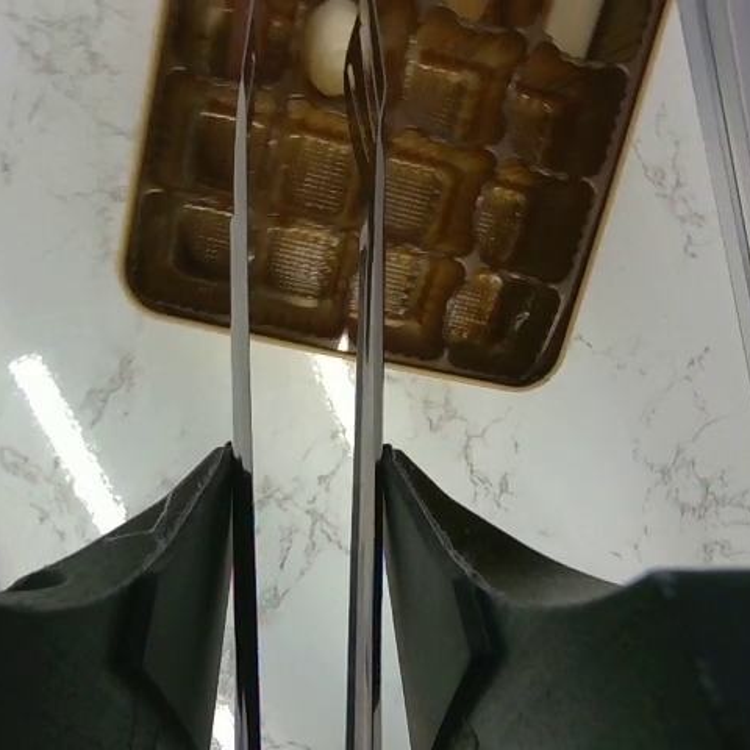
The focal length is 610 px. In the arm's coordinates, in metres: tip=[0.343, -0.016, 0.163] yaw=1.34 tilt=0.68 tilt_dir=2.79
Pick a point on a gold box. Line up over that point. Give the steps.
Gold box: at (208, 235)
Where the gripper would land: (279, 360)
Error right in the image ~ -0.030 m
Error up in the image ~ 0.060 m
Image right, in the arm's axes = (cos(yaw), sin(yaw)) = (cos(1.34), sin(1.34)) = (0.229, 0.973)
Image up, in the arm's axes = (-sin(yaw), cos(yaw)) = (-0.973, 0.229)
Move = error right * image right + error up * image up = -0.030 * (0.229, 0.973) + 0.060 * (-0.973, 0.229) = (-0.065, -0.015) m
New position = tip + move = (0.343, -0.016) + (-0.065, -0.015) = (0.278, -0.031) m
Distance to move = sqrt((-0.065)**2 + (-0.015)**2) = 0.067 m
Lined up already (within 0.02 m)? 0.067 >= 0.02, so no
